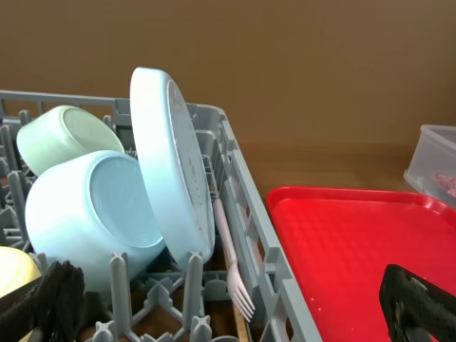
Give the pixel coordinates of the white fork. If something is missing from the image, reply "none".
<230, 252>
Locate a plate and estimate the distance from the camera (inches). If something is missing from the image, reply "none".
<170, 161>, 8 inches
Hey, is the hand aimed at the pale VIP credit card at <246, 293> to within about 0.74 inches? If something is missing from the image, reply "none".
none
